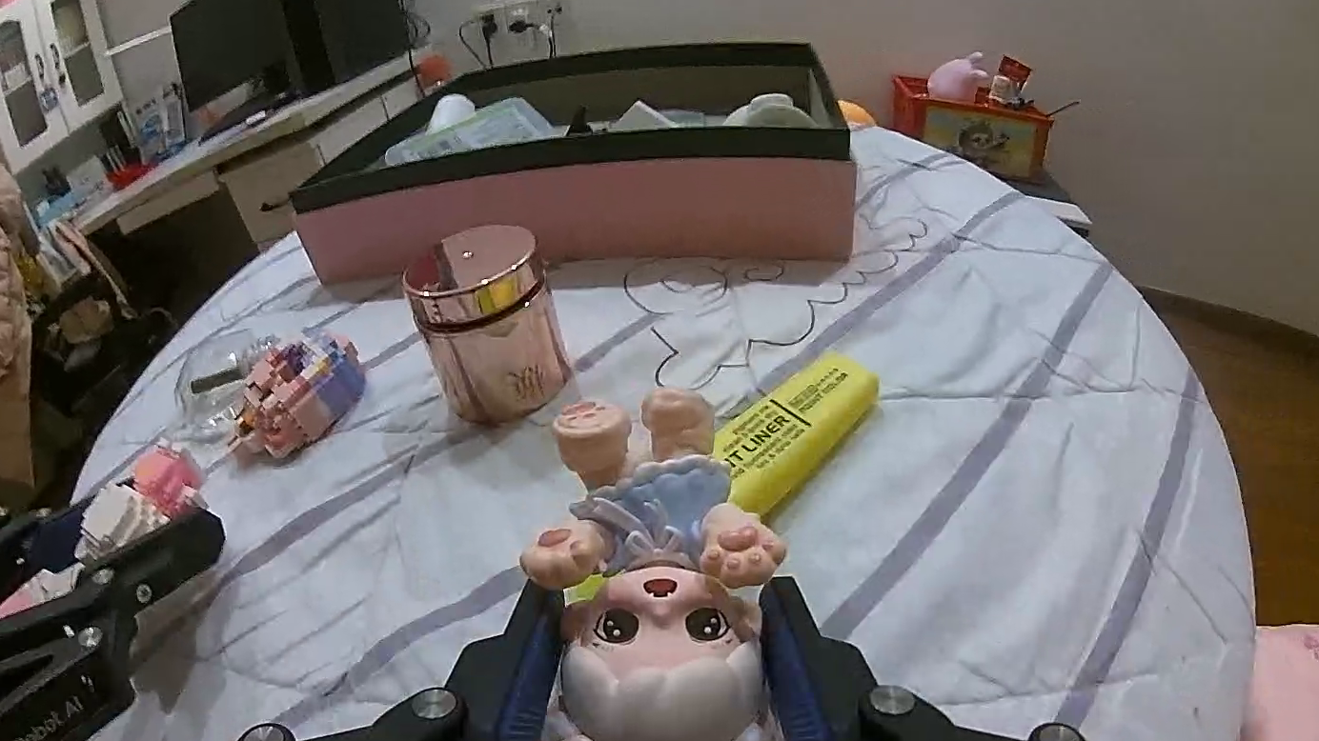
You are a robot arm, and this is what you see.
Operator: Toward which side of the frame must the pink jar be moved to get to the pink box @ (x=714, y=190)? Choose left or right.
[1] right
[2] left
Robot: 1
Operator: With respect to the picture, does the pink box @ (x=714, y=190) head down or up to reach the pink jar?
[1] up
[2] down
Robot: 2
Operator: At a 20 mm opening, is the pink jar too wide for the gripper fingers?
[1] Yes
[2] No
Robot: 1
